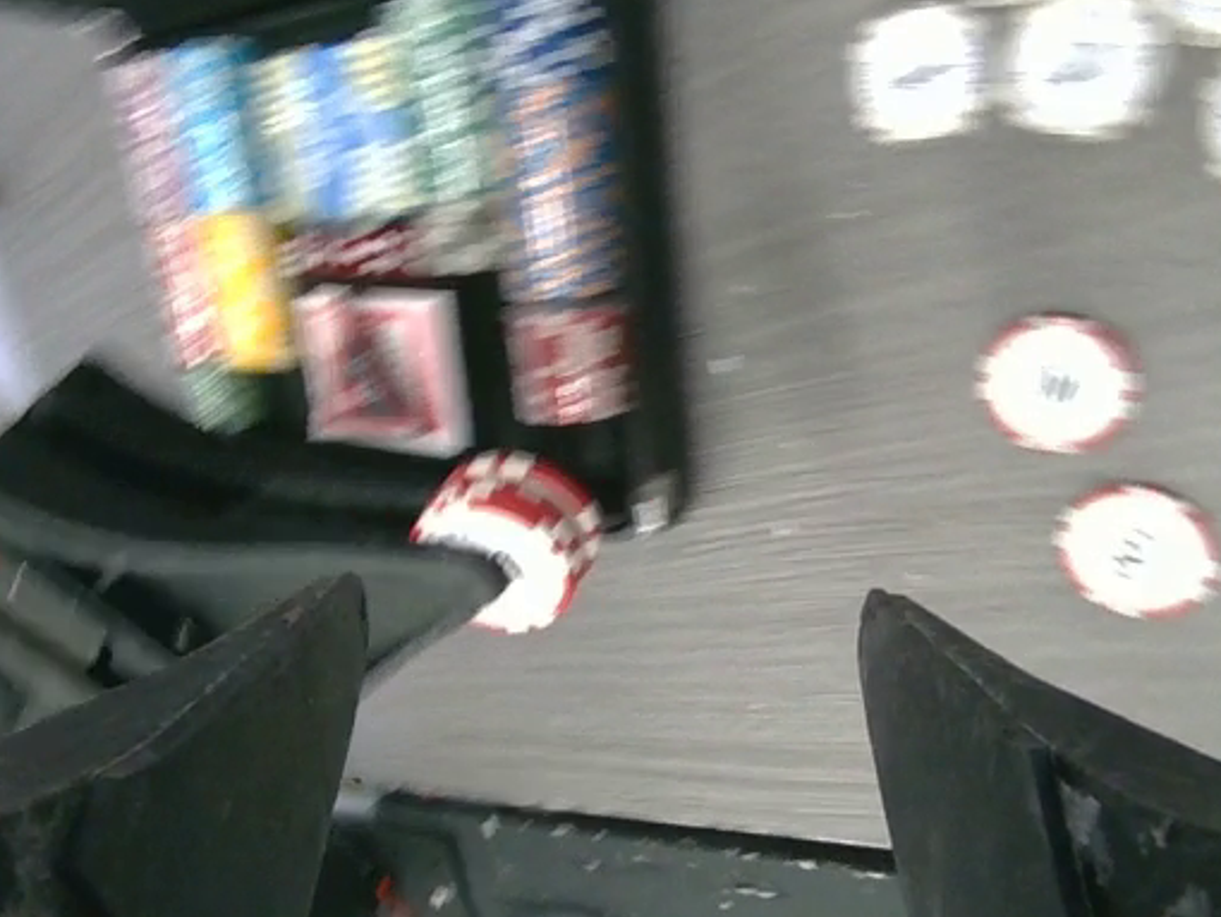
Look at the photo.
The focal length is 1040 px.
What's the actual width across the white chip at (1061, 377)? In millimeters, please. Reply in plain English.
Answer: I'd put it at 42 millimetres.
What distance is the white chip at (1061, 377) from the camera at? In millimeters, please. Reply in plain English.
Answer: I'd estimate 293 millimetres.
